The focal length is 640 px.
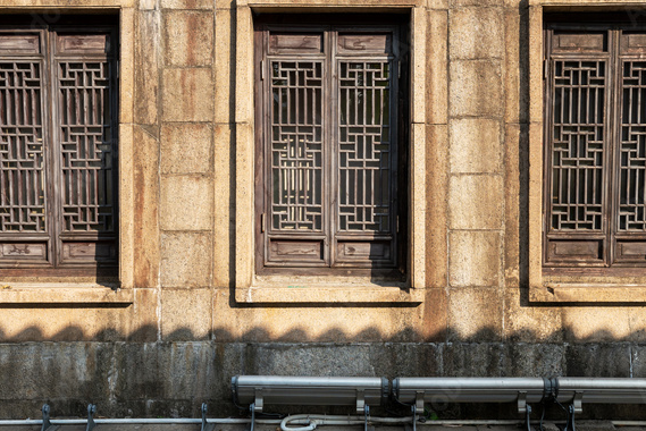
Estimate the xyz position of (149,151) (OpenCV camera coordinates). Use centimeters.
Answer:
(-157, -60, 601)

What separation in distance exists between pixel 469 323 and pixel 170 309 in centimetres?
274

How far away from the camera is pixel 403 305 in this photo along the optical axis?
232 inches

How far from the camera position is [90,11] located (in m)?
6.05

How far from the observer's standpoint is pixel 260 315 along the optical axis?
601 centimetres

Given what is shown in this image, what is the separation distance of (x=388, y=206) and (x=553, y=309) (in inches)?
69.9

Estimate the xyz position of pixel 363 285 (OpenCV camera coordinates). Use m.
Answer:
(0.39, 0.64, 6.02)

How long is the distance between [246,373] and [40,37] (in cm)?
369

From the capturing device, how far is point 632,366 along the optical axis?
5.72 meters

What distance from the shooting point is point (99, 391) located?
6.17 meters

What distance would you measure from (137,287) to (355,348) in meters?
2.07

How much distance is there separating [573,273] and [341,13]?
3286 mm

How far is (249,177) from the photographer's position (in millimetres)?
5915

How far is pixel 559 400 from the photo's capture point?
218 inches

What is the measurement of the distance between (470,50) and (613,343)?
2.97 m

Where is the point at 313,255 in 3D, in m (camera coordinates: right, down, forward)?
(-0.07, 0.38, 6.17)

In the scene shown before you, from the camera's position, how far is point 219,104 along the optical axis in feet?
19.5

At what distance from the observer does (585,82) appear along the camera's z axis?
18.9 ft
